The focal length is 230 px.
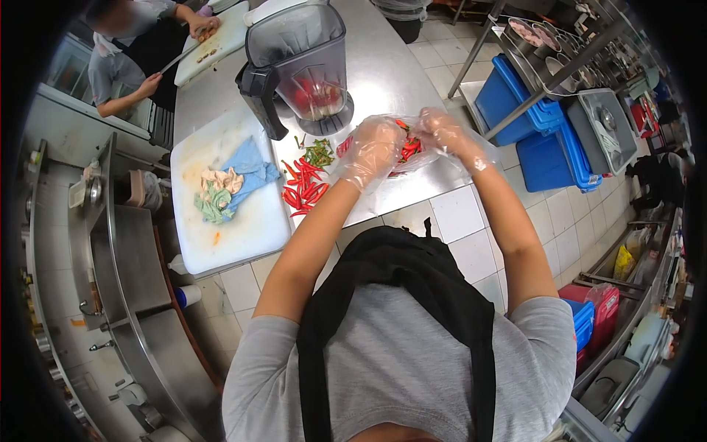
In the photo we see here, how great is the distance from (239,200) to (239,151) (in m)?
0.13

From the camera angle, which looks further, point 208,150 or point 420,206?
point 420,206

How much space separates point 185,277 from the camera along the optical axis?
4.215ft

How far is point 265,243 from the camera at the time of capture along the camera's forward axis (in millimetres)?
472

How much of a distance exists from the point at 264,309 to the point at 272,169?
0.32 metres

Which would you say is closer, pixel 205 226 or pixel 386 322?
pixel 386 322

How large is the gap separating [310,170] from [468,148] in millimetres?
325

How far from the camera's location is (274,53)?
32.1 cm

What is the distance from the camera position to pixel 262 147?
475 mm

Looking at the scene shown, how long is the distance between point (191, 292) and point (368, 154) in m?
1.71

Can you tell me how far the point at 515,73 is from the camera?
25.81 inches

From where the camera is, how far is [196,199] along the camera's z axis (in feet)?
1.50

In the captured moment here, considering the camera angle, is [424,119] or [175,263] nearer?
[424,119]

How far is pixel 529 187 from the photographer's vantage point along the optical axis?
1275 mm

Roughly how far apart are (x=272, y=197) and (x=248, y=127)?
199mm

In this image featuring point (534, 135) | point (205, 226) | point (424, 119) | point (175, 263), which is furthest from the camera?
point (175, 263)

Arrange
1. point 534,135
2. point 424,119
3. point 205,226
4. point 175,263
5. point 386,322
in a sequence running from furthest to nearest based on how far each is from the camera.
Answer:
point 175,263 > point 534,135 > point 205,226 > point 424,119 > point 386,322

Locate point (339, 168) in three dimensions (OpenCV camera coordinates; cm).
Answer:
(-2.9, -8.6, 36.3)

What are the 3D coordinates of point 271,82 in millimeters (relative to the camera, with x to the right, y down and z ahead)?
(-115, -187, 247)

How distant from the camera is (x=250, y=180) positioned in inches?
18.52

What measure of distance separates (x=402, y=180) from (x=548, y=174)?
1.41m

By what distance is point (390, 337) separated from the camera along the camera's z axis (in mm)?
226

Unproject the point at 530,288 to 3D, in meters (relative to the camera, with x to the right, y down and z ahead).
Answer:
(0.240, 0.093, 0.234)
